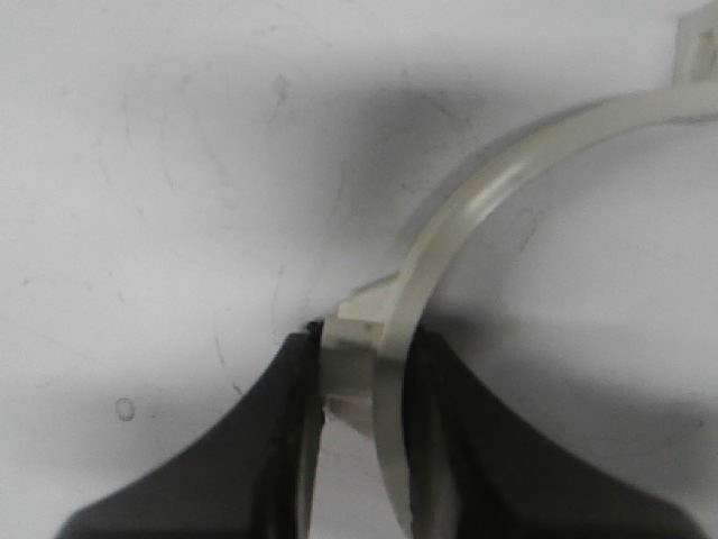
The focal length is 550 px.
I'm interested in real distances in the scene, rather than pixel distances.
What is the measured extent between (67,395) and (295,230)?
7.2 cm

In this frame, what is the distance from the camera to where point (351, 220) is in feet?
0.419

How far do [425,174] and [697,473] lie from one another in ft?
0.303

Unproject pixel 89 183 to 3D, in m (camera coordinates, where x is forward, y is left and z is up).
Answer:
(0.133, 0.065, 0.015)

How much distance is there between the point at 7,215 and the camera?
0.444 feet

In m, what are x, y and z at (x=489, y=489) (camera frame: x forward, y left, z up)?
(0.066, -0.015, -0.029)

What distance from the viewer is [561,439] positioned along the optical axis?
5.09 inches

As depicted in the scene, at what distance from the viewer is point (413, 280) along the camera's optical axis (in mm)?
114

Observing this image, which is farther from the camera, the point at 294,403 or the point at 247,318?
the point at 247,318

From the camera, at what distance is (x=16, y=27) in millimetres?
130

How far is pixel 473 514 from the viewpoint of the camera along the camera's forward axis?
6.9 cm

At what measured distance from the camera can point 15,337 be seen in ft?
0.455

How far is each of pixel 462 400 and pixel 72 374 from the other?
10.1 cm

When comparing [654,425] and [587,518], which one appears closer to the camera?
[587,518]

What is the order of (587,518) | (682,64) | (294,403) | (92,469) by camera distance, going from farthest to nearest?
(92,469) > (682,64) > (294,403) > (587,518)

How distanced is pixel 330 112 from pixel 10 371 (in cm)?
10.3

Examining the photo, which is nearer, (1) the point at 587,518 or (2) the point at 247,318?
(1) the point at 587,518

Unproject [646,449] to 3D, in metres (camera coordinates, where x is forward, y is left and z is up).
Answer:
(0.127, -0.066, -0.047)

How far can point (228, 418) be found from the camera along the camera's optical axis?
8.4cm

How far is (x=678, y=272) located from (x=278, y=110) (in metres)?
0.096

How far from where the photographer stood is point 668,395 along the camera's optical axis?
4.94 inches

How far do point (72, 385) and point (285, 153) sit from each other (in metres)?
0.079

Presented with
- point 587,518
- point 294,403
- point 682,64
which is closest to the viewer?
point 587,518
